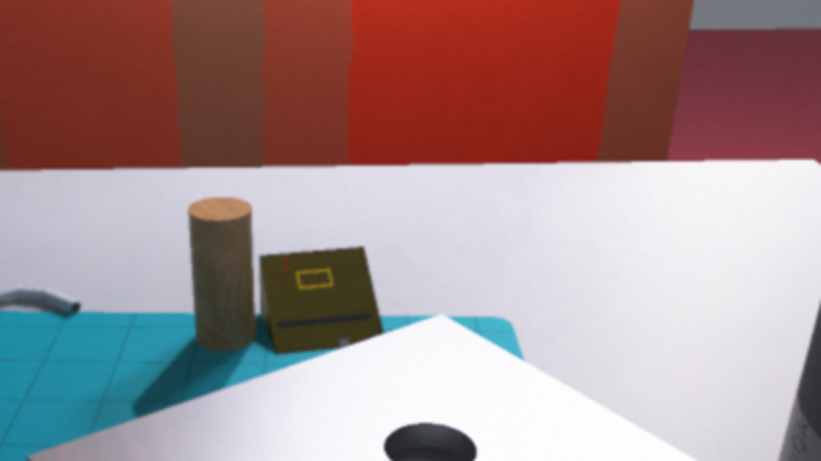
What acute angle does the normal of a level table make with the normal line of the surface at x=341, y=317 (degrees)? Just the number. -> 35
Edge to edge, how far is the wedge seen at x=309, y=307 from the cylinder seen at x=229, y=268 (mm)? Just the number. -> 6
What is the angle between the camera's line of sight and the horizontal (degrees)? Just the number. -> 23
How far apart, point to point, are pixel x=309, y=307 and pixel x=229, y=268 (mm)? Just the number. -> 49
